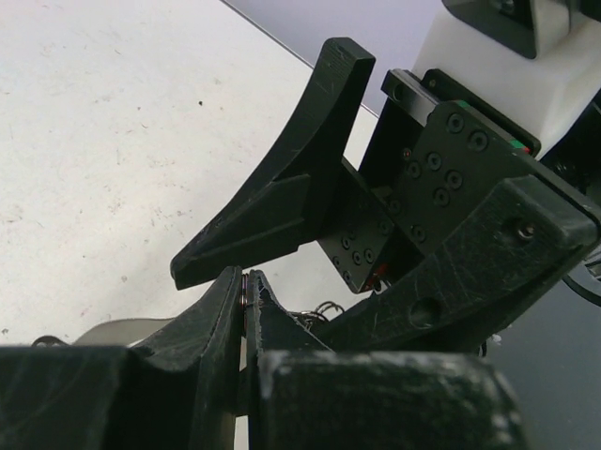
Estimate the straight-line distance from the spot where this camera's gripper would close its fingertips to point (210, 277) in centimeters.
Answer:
4.5

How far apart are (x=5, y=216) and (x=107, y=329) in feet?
0.43

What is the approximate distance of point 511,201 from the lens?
10.7 cm

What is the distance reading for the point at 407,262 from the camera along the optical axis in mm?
183

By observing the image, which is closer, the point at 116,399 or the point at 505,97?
the point at 116,399

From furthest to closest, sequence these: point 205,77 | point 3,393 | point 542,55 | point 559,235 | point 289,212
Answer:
point 205,77
point 289,212
point 542,55
point 559,235
point 3,393

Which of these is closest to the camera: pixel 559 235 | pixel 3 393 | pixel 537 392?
pixel 3 393

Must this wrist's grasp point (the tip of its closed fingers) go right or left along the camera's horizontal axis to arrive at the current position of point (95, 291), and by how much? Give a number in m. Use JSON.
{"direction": "left", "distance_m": 0.148}

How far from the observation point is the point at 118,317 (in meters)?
0.31

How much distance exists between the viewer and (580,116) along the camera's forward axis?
6.69 inches

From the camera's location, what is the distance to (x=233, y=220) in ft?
0.55

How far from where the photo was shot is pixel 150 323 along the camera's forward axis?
32.1cm

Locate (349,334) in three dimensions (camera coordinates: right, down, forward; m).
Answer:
(0.015, 0.034, 0.129)

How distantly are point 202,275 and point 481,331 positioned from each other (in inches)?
4.45

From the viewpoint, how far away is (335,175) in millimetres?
183

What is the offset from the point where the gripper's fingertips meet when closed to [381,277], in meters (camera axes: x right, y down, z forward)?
(0.057, 0.005, 0.041)

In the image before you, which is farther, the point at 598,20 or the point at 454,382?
the point at 598,20

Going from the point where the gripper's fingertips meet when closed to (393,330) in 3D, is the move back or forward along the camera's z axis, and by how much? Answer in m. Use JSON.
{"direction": "back", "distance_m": 0.023}

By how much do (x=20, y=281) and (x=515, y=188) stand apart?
0.33 metres

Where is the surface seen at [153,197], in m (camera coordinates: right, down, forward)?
(-0.147, -0.028, 0.393)

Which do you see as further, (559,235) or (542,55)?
(542,55)

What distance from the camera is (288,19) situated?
0.71 m

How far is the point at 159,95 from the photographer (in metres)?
0.48

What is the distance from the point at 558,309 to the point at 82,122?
0.65 metres

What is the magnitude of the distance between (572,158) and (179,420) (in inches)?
7.39

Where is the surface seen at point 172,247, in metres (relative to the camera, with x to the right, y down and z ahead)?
(-0.121, 0.021, 0.371)

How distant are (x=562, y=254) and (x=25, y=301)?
0.33 m
